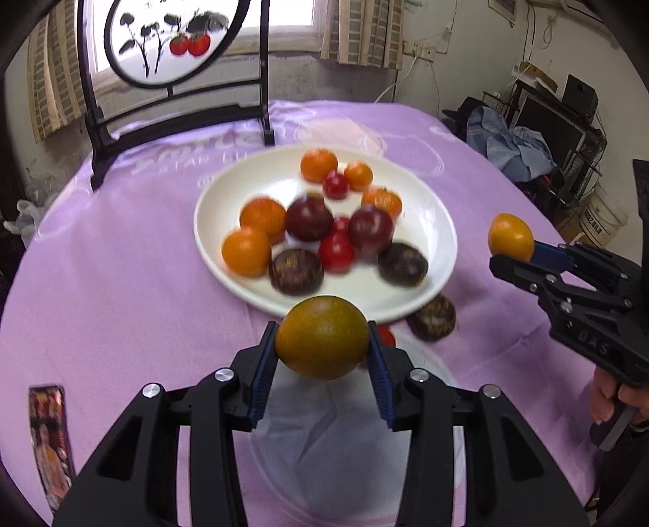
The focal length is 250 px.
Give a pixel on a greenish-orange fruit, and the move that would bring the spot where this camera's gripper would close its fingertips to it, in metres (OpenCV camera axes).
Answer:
[323, 337], offset (0.001, -0.007, -0.037)

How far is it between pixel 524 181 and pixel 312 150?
922mm

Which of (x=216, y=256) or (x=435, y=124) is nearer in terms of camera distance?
(x=216, y=256)

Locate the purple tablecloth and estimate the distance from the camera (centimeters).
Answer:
[122,284], 18.9 centimeters

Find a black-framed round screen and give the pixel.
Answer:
[170, 41]

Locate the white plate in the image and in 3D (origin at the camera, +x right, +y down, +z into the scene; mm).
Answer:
(430, 227), at (119, -43, 250)

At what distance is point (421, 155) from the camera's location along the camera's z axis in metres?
0.374

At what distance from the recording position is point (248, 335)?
0.177 meters

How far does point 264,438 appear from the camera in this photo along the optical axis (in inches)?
5.21

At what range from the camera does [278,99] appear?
35.06 inches

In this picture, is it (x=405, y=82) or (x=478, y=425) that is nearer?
(x=478, y=425)

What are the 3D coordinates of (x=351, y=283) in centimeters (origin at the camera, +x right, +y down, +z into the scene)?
(2.5, 1.4, 20.5)

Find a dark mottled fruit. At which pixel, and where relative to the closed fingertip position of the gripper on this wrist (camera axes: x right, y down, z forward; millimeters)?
(432,318), offset (86, 5, 43)

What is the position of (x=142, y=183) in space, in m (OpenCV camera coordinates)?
(-0.266, -0.125, 0.288)

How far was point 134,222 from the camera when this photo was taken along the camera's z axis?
0.789 feet

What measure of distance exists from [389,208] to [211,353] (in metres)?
0.206

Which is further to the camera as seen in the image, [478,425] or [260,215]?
[260,215]

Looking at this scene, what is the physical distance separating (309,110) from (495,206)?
16.29 inches

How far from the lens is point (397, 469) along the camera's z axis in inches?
4.73

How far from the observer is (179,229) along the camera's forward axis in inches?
9.42

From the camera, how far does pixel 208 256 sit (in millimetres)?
172

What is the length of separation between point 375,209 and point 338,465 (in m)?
0.188
